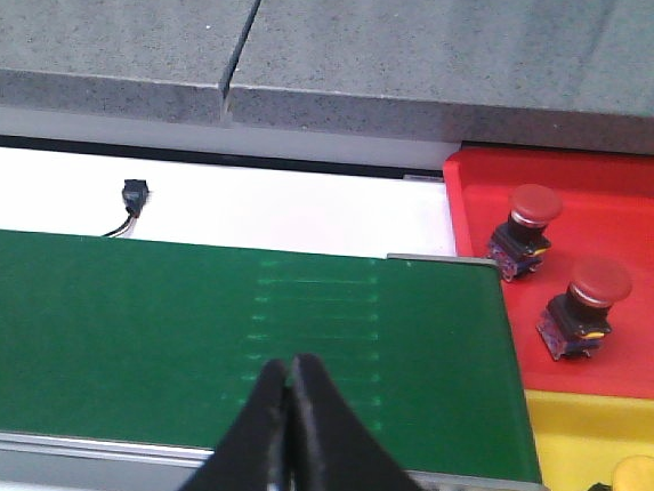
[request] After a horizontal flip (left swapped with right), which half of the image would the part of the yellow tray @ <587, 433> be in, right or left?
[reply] left
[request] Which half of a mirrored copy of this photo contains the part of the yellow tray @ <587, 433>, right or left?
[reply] left
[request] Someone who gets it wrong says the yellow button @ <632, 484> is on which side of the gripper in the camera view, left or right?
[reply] left
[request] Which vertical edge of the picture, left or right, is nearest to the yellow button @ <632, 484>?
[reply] right
